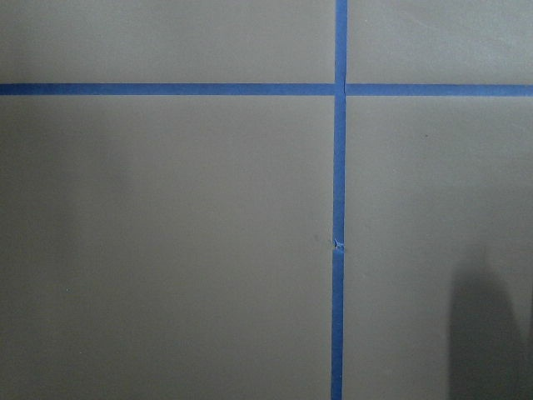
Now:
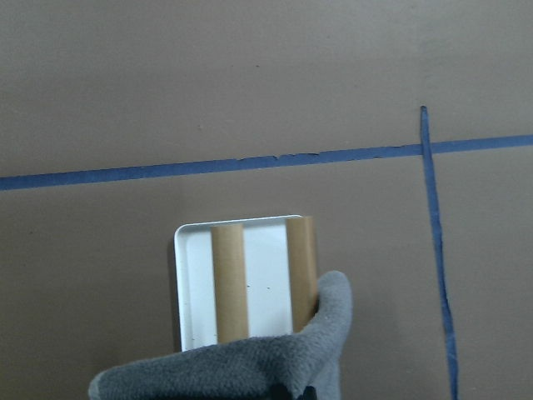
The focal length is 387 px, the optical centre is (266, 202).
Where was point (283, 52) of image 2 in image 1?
out of view
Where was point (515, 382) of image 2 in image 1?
out of view
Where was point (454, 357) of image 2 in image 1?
out of view
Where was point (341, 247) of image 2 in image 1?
out of view
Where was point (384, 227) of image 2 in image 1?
out of view
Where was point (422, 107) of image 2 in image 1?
out of view
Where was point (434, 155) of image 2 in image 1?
out of view
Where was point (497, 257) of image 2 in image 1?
out of view
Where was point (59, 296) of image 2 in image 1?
[442, 194]
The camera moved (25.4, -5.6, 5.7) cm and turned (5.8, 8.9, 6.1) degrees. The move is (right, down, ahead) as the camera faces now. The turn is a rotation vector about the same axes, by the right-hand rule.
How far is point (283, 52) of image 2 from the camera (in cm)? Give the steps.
Match in image 1: out of view, so can't triangulate
Depth by eye ≈ 33.1 cm
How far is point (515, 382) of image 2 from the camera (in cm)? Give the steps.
Match in image 1: out of view, so can't triangulate
Depth by eye ≈ 34.1 cm
